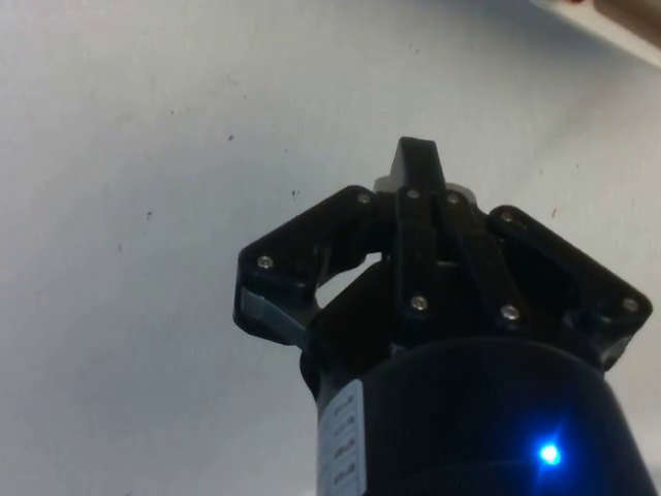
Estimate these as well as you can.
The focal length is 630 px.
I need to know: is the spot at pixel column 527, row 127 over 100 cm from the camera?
no
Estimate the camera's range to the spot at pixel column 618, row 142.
43.7 cm
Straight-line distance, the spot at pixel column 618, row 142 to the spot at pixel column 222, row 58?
27.2 cm
